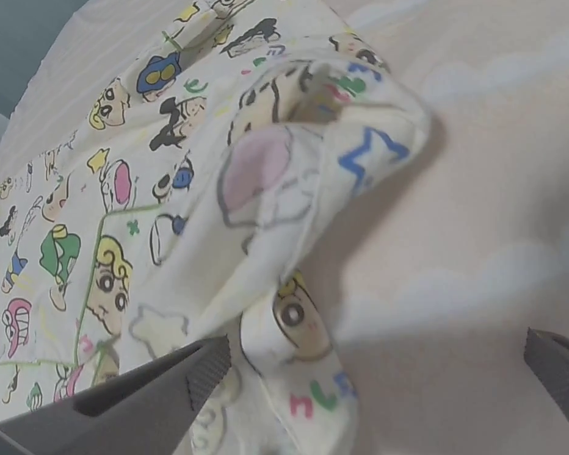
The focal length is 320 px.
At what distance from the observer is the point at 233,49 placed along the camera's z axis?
0.613 feet

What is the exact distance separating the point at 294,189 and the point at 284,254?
2.0 centimetres

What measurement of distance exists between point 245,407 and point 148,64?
21.9 centimetres

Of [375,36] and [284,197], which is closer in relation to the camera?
[284,197]

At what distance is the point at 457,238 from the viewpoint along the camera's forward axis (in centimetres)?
9.4

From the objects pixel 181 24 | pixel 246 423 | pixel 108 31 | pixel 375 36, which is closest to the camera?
pixel 246 423

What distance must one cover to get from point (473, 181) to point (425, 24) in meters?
0.093

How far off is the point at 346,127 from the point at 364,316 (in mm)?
65

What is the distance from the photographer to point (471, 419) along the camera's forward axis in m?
0.076

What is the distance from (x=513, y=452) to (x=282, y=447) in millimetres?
68

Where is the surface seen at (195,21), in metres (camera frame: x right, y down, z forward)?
(-0.071, -0.142, 0.200)

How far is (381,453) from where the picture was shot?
8.8 centimetres

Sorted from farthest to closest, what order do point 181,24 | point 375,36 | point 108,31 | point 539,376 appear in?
point 108,31 > point 181,24 > point 375,36 > point 539,376

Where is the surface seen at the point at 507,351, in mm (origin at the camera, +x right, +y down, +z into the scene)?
(63, 39, 76)

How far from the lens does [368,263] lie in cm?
11.0

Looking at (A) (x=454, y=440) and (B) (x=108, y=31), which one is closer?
(A) (x=454, y=440)

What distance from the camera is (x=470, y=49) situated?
0.361 ft

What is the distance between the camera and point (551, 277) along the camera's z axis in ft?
0.244

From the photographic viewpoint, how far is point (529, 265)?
7.9 centimetres

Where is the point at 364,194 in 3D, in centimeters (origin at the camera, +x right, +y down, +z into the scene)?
(3.1, -1.2, 11.9)

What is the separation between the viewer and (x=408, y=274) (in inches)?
3.97

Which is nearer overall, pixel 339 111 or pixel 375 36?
pixel 339 111
